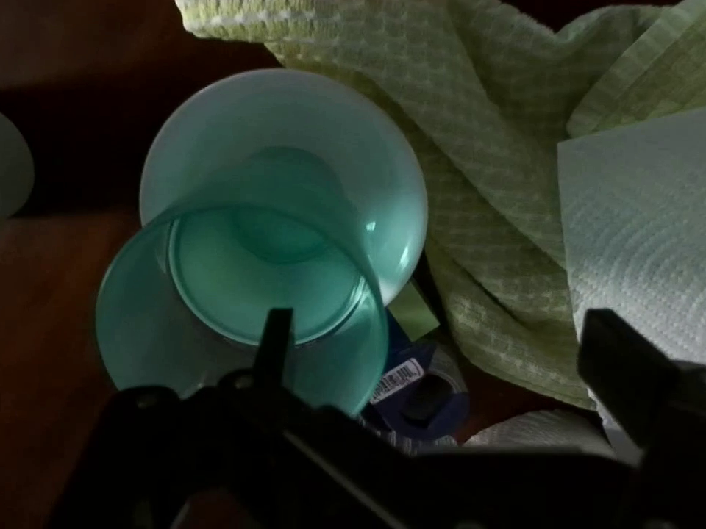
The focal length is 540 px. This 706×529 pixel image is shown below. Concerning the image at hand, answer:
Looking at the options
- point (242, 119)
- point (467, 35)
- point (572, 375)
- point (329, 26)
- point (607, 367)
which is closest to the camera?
point (607, 367)

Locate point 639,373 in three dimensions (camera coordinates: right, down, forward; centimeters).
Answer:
(6.9, 2.6, 13.2)

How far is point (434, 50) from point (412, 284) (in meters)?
0.129

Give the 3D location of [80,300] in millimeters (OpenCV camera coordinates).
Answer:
(-173, 23, 338)

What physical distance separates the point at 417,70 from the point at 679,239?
153 mm

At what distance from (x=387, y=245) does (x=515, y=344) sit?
0.330 ft

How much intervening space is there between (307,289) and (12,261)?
0.630ft

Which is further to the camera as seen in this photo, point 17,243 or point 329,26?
point 17,243

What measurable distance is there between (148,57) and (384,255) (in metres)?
0.168

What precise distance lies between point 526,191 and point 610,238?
0.164ft

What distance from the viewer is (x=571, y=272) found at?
0.282m

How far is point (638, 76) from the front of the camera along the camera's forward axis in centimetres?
27.4

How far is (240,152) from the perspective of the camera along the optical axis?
259mm

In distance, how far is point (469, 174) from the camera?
0.840 feet

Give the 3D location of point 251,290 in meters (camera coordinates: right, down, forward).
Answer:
(-0.053, 0.014, 0.281)

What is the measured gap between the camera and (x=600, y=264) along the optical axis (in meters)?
0.278

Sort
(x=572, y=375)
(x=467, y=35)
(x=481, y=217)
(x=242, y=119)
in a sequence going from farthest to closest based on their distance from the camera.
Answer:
1. (x=572, y=375)
2. (x=481, y=217)
3. (x=467, y=35)
4. (x=242, y=119)

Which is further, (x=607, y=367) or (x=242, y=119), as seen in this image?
(x=242, y=119)

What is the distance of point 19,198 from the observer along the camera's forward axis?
0.301 meters

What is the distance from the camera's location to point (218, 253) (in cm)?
27.6

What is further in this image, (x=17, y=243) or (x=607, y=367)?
(x=17, y=243)

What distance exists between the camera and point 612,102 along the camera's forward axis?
10.94 inches

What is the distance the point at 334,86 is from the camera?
23.4cm
